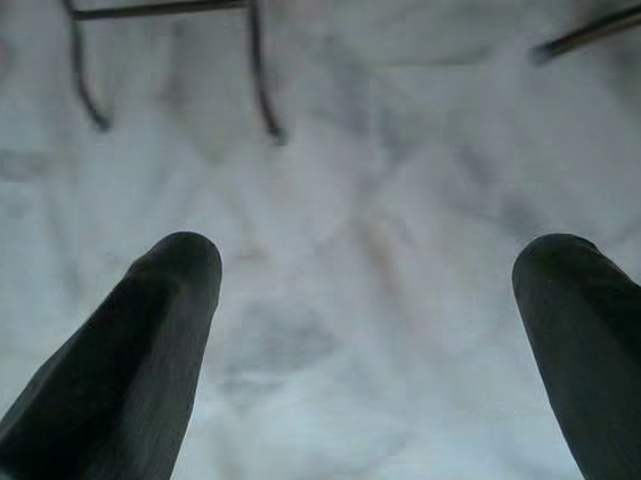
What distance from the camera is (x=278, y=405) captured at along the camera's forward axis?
81.3cm

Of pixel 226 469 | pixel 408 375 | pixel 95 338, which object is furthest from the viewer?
pixel 226 469

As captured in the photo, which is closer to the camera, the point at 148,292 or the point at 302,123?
the point at 148,292

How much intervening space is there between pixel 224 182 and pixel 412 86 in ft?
1.272

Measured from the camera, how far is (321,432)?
30.55 inches

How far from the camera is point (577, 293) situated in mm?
77

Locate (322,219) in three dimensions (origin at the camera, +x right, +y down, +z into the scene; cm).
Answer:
(0.3, -3.6, 79.7)

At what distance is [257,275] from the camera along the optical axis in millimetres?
845

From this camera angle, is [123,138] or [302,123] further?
[123,138]

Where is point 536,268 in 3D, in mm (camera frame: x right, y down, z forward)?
(44, 6, 93)

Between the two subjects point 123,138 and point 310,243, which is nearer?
point 310,243

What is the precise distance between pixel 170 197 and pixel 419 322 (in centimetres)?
56.0

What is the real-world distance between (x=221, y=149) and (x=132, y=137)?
0.259 metres

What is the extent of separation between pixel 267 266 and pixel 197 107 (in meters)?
0.359

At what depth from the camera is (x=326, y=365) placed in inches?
30.47

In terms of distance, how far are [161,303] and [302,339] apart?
2.434 ft

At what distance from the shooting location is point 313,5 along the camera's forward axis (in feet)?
2.779

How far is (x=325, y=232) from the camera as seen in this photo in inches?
31.15

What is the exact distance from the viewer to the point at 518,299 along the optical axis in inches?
3.94

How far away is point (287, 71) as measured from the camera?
0.851 meters

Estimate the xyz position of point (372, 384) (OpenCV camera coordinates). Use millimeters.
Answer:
(82, 229, 735)

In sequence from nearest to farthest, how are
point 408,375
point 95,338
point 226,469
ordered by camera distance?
point 95,338 < point 408,375 < point 226,469

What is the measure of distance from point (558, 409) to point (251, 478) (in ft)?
2.840
